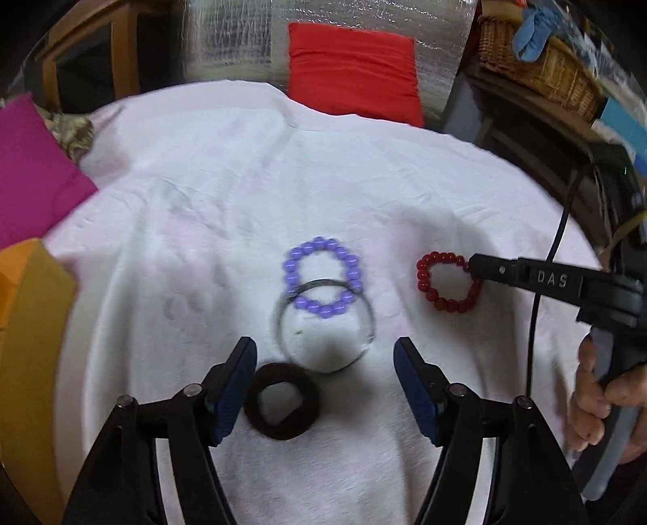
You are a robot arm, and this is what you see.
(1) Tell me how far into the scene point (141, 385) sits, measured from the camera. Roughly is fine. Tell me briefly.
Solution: Roughly 11 centimeters.
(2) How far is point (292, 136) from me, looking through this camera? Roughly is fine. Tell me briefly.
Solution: Maybe 34 centimeters.
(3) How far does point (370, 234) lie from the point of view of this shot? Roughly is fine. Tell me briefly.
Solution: I'd say 20 centimeters.
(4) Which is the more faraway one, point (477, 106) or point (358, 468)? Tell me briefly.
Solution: I think point (477, 106).
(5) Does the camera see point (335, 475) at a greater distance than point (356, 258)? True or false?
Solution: False
